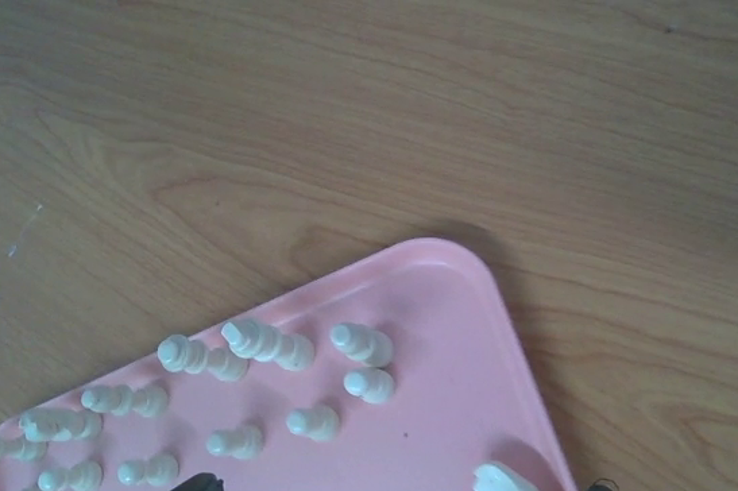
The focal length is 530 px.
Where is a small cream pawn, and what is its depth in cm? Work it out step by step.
Location: (315, 424)
Endpoints: (307, 438), (318, 404)
Apparent span = sqrt((318 - 307)^2 + (438 - 404)^2) = 36 px
Real span ≈ 1.6 cm
Depth = focal length * real span / apparent span = 530 * 1.6 / 36 = 23.6 cm
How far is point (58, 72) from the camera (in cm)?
36.2
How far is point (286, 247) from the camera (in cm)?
27.2
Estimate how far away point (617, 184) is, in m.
0.224
